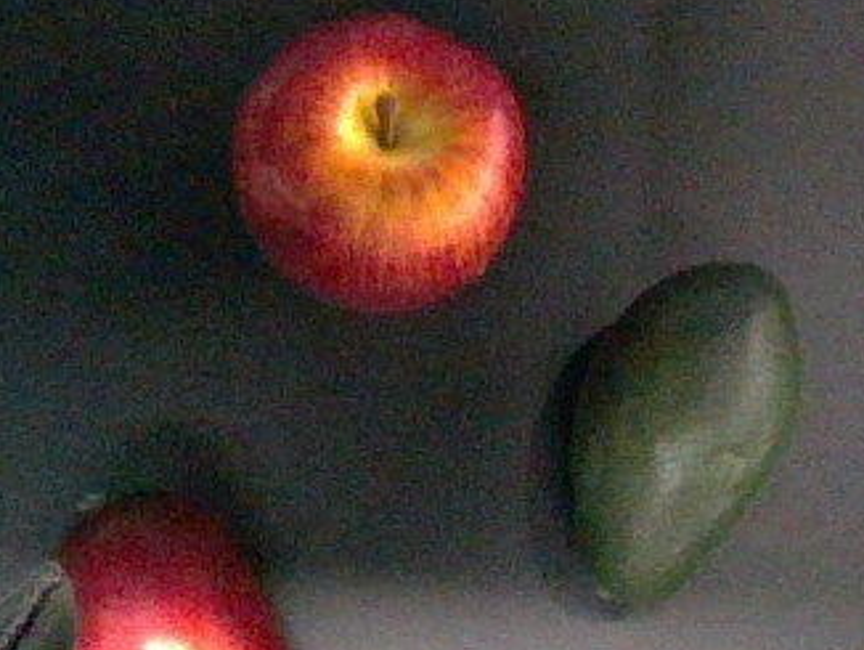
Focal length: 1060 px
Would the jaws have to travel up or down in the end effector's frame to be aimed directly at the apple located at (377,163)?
down
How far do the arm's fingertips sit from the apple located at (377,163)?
0.195 metres
